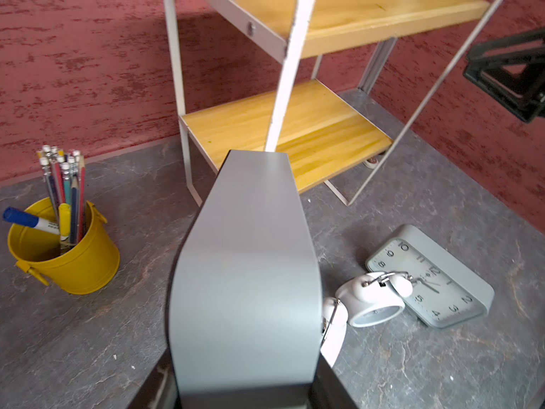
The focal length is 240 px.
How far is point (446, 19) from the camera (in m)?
0.220
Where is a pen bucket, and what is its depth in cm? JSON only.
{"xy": [81, 270], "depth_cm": 32.0}
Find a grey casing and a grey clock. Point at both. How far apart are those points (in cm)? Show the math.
Grey casing: at (408, 233), depth ≈ 37.2 cm
Grey clock: at (451, 298), depth ≈ 35.8 cm
Difference across the image ≈ 10.5 cm
Depth difference = 37.2 − 35.8 = 1.4 cm
Total distance = √(difference across the image² + depth difference²) = √(10.5² + 1.4²) = 10.6 cm
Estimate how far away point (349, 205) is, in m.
0.525
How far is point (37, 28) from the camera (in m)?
0.355
